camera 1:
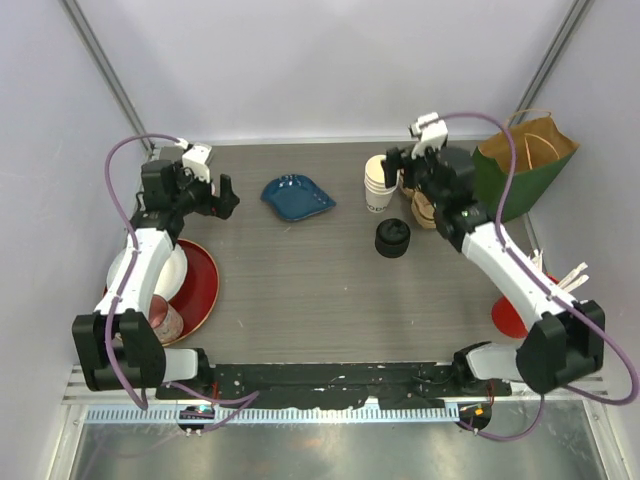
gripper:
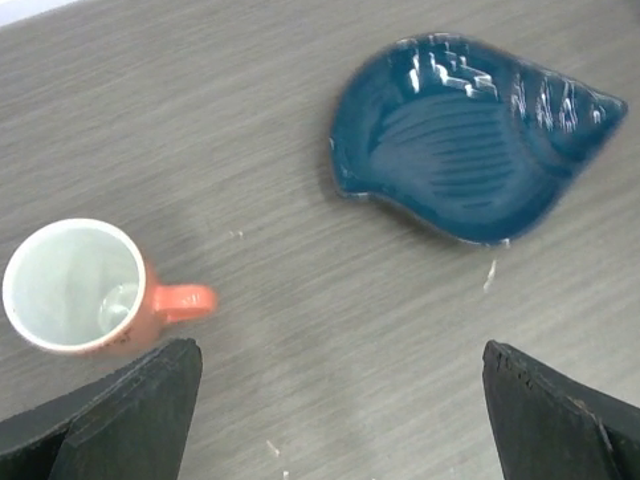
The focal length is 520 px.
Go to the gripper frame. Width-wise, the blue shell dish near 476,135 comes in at 0.168 m.
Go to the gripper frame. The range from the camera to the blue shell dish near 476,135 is 0.373 m.
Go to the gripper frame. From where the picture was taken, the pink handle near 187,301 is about 0.277 m away.
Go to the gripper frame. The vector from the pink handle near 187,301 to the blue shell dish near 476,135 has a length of 0.233 m.
